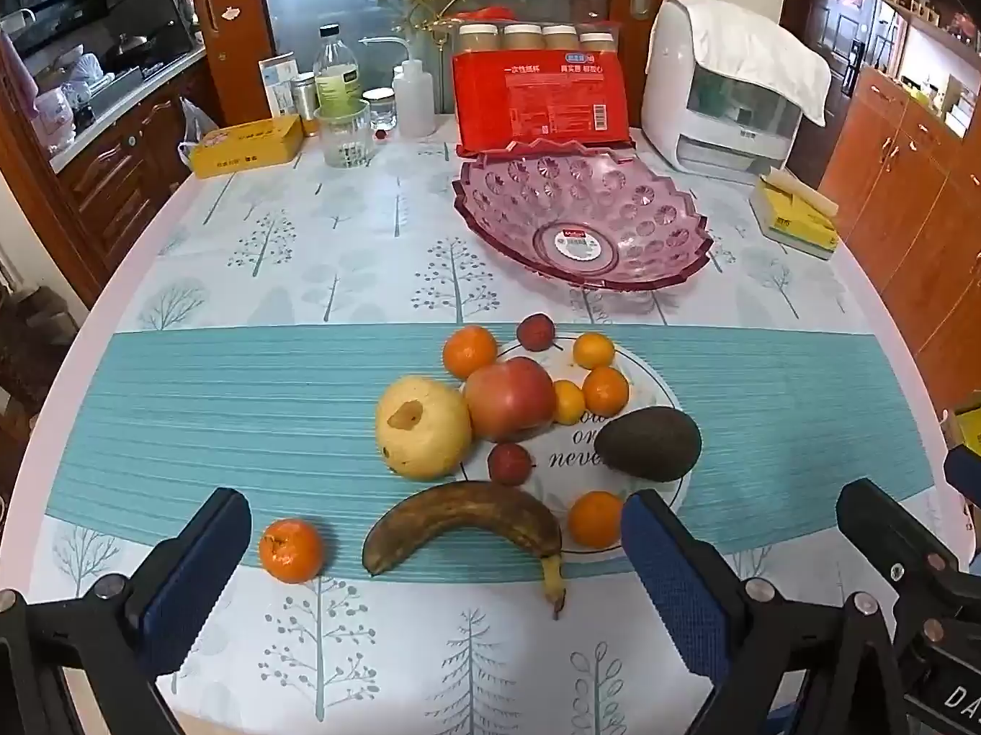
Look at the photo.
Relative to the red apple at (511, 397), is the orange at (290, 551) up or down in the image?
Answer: Down.
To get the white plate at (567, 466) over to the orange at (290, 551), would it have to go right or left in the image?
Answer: Left.
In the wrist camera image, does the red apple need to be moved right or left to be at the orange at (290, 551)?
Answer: Left.
